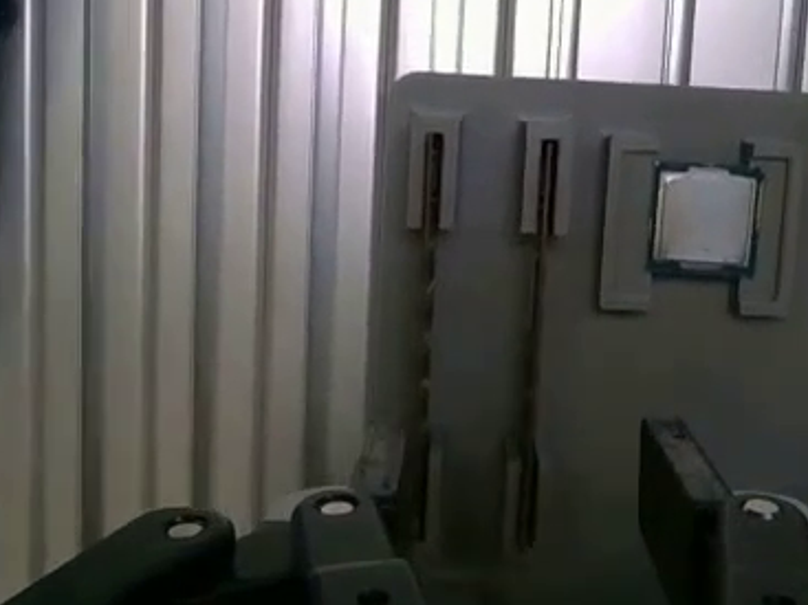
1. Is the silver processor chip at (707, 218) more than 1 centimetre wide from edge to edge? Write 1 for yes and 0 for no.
1
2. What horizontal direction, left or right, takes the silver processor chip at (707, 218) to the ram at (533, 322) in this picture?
left
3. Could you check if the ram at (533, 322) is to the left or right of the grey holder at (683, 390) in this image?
left
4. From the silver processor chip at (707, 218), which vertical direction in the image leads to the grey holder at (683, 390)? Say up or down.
down
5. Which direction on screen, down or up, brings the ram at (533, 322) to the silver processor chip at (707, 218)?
up
